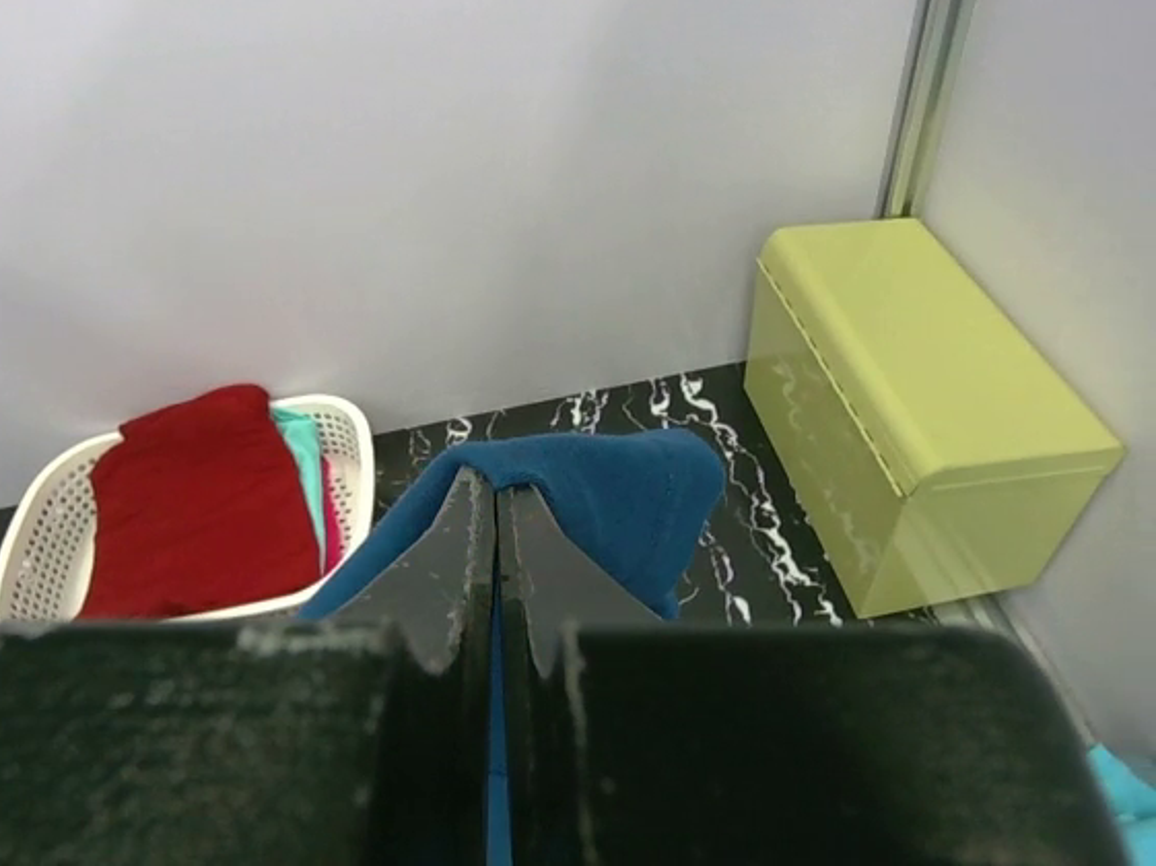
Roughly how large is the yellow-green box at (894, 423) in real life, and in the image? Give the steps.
Real span ≈ 33.8 cm
Edge pixels: (756, 271), (1035, 577)
Apparent span = sqrt((1035 - 756)^2 + (577 - 271)^2) = 414 px
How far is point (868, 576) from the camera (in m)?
0.630
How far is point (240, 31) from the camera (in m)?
0.569
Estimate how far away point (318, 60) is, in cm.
59.2
